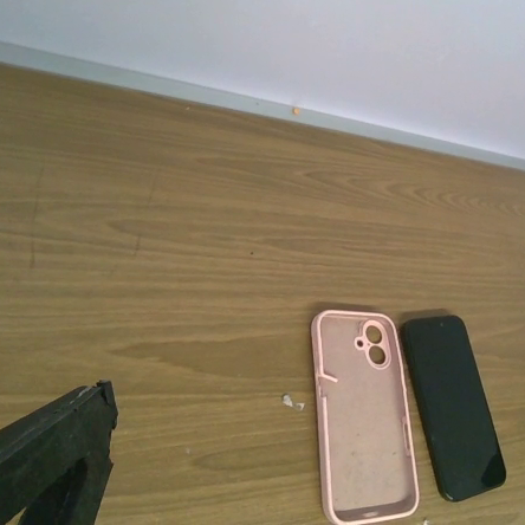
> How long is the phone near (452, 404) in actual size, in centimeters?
I'd say 14.6 cm.
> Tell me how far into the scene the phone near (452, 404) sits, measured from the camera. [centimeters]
Somewhere near 39.1 cm.
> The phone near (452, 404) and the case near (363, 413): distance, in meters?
Close to 0.086 m.
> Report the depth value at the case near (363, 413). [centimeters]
Roughly 35.6 cm from the viewpoint.
